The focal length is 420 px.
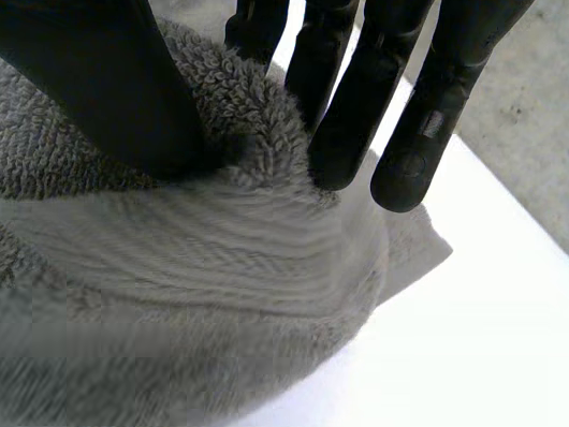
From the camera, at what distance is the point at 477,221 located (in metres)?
0.44

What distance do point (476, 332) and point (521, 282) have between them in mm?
139

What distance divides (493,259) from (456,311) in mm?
126

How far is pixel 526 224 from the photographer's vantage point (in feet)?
1.79

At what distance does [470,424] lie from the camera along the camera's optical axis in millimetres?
247

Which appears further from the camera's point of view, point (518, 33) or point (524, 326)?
point (518, 33)

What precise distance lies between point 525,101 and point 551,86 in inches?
1.27

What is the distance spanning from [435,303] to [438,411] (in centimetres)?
7.7

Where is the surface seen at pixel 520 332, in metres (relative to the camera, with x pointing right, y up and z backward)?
(0.189, -0.095, -0.347)

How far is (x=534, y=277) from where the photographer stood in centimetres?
44.4

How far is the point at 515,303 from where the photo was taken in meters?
0.38

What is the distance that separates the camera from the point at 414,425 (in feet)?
0.74

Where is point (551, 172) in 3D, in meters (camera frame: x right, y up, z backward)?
(0.349, 0.054, -0.560)

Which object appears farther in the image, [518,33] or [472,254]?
[518,33]

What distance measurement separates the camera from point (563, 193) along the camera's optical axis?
21.98 inches

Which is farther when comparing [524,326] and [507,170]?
[507,170]

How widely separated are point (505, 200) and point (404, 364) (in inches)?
15.37

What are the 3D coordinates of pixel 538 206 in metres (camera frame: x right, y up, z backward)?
(0.342, 0.010, -0.579)

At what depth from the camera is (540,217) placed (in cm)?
58.0

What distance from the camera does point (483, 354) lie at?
295mm

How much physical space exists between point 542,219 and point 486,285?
0.28m
